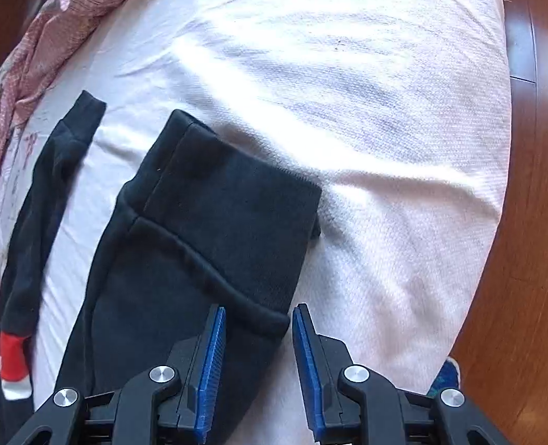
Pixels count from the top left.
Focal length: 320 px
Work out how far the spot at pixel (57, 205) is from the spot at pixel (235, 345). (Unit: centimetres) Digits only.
28.4

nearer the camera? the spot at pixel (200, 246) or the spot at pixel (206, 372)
spot at pixel (206, 372)

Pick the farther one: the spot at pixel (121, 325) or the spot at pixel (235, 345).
spot at pixel (121, 325)

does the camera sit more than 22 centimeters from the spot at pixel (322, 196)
No

